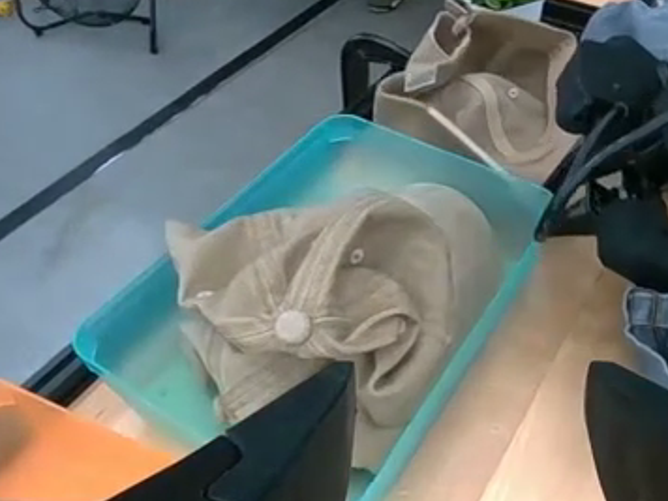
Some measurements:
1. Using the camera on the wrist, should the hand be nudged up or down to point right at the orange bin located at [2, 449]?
Down.
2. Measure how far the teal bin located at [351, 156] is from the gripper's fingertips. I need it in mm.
385 mm.
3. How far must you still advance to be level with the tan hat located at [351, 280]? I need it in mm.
194 mm.
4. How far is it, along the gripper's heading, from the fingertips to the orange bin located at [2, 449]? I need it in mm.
176 mm.
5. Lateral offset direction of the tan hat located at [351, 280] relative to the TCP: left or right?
Left.
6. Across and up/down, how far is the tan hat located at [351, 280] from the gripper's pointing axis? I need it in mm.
Left: 36 mm, then down: 48 mm.
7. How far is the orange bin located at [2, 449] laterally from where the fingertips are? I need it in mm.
Left: 224 mm.
